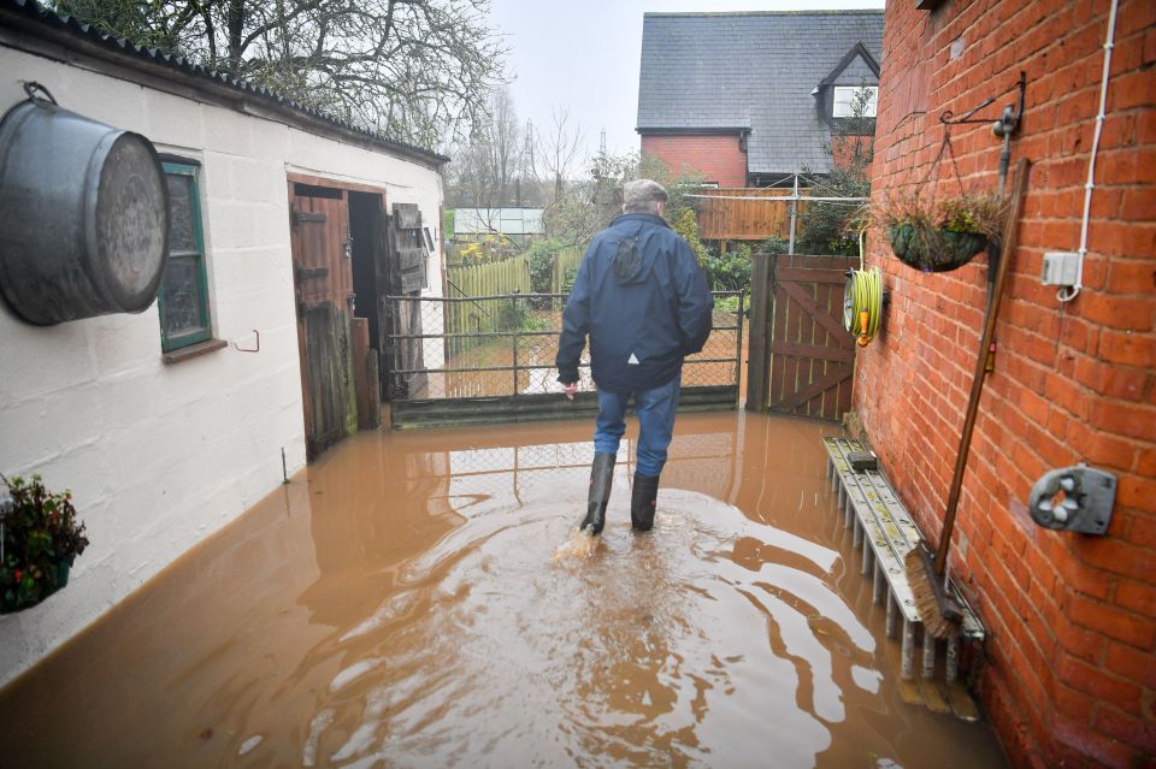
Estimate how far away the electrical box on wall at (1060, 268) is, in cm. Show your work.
Edge pixels: (1041, 268), (1079, 268)
Real size ~ 12.3 cm
Apparent size = 1079 - 1041 = 38 px
Focal length ~ 770 px
Depth = focal length * real size / apparent size = 770 * 12.3 / 38 = 249.2 cm
